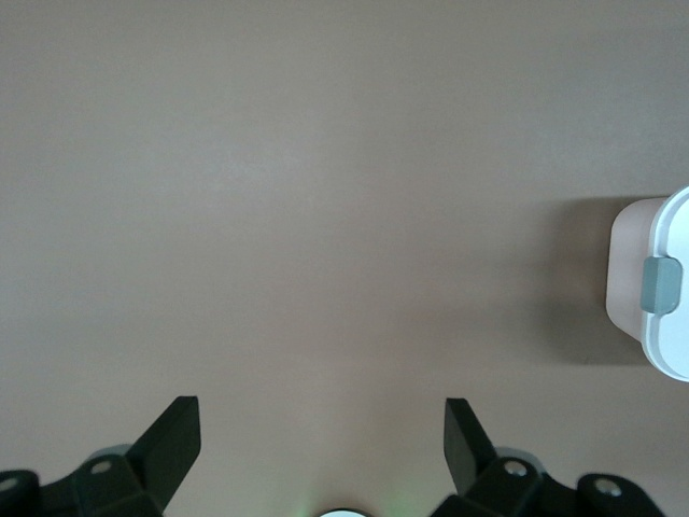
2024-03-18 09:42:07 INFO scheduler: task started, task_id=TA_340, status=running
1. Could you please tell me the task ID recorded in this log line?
The task ID is TA_340
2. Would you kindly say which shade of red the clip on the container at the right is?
Blue-grey
3. At what distance from the camera does the point at (366, 405) appear (centimetres)?
about 68.0 centimeters
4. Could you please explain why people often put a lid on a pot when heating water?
A lid keeps the heat in, so the water boils faster.
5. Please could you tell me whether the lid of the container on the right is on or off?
The lid is on the container.
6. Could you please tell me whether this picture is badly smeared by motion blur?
No
7. depth from camera for the box near (657, 285)
Use centimetres.
about 47.1 centimeters
